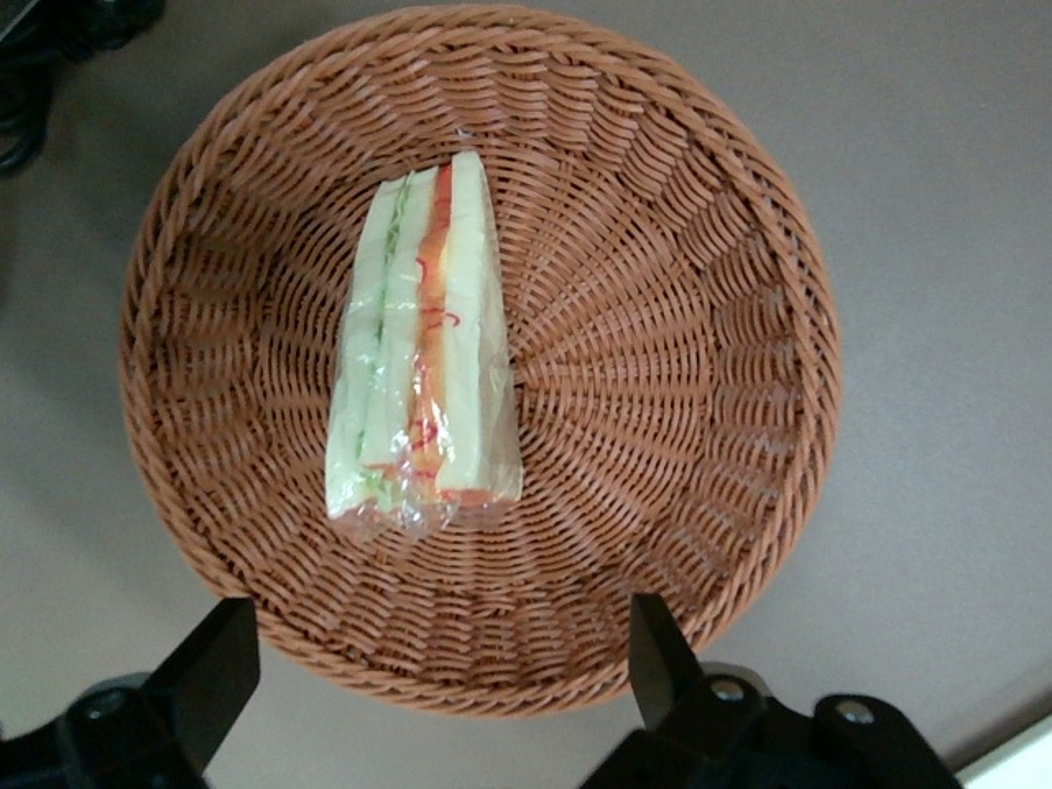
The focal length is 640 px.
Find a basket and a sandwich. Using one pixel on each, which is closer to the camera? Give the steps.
Basket: pixel (707, 378), depth ≈ 29.1 cm
Sandwich: pixel (419, 354), depth ≈ 20.2 cm
Depths: 20.2 < 29.1
Answer: sandwich
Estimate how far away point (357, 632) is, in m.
0.299
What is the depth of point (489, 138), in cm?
27.4
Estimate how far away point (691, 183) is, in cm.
24.9
